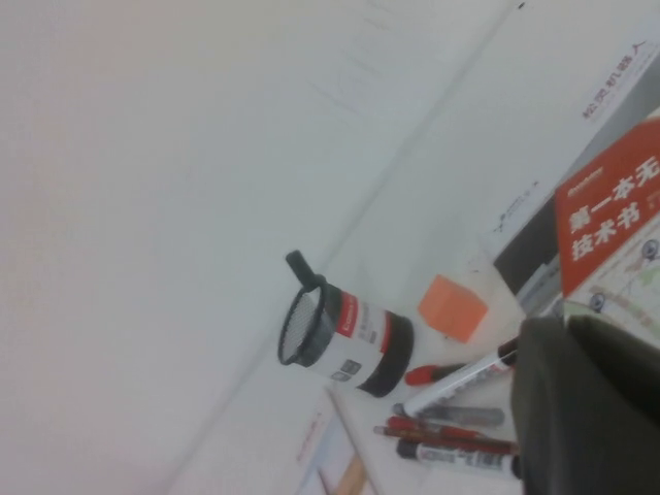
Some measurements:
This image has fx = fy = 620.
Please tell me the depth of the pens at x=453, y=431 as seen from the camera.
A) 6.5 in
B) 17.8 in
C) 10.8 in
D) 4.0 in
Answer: B) 17.8 in
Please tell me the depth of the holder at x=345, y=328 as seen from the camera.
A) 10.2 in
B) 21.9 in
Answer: B) 21.9 in
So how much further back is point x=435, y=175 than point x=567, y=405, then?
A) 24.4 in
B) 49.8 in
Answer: A) 24.4 in
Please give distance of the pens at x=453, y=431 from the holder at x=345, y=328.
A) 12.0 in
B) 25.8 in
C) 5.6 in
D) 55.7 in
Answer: C) 5.6 in
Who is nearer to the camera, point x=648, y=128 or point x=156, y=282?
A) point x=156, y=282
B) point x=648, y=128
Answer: B) point x=648, y=128
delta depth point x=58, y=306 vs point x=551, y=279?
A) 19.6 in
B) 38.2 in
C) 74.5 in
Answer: A) 19.6 in
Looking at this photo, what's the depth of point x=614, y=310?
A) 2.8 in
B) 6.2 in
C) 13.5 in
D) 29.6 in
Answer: C) 13.5 in
